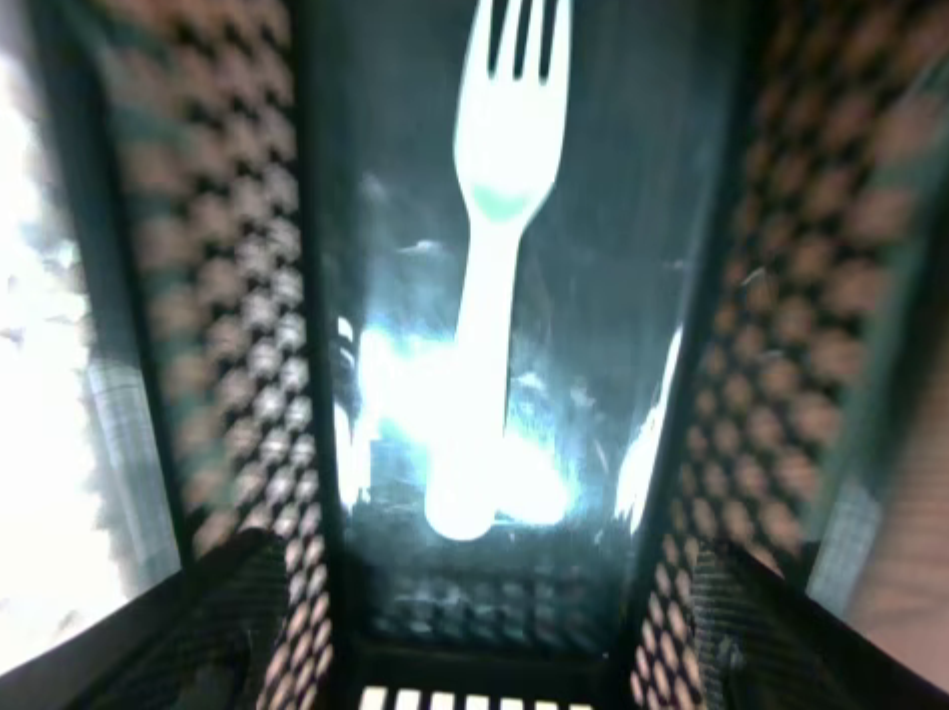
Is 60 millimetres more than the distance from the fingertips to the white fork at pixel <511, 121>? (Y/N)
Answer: N.
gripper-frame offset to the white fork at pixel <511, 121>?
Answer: 6 millimetres right, 56 millimetres up, 92 millimetres forward.
